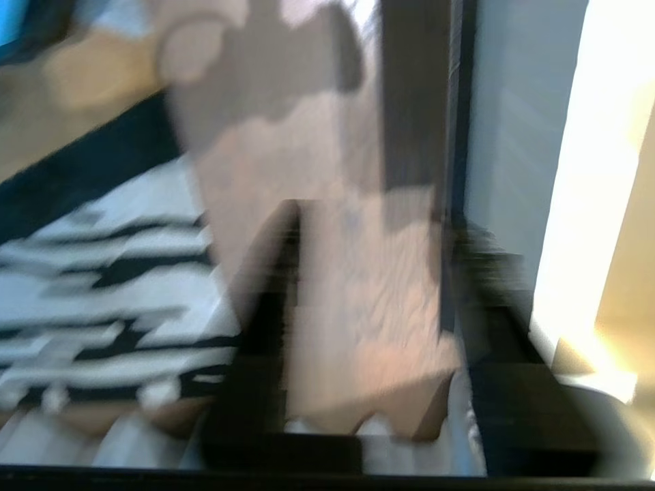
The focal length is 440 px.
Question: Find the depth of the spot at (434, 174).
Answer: 0.623 metres

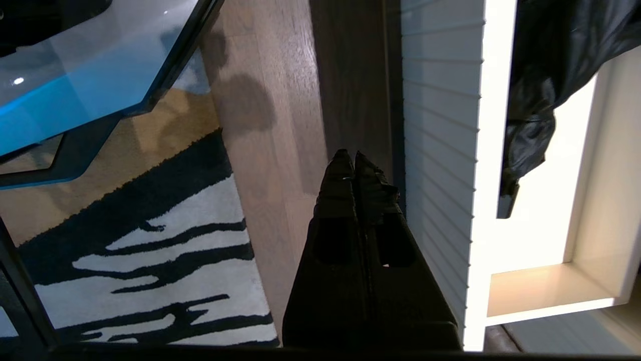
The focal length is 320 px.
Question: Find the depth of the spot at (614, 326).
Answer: 0.341 metres

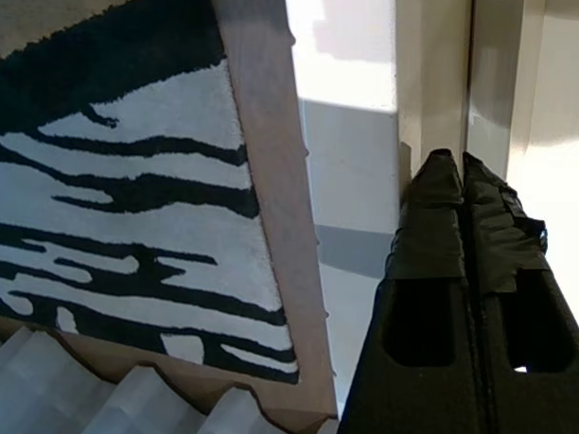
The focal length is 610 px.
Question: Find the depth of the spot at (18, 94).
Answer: 0.769 metres

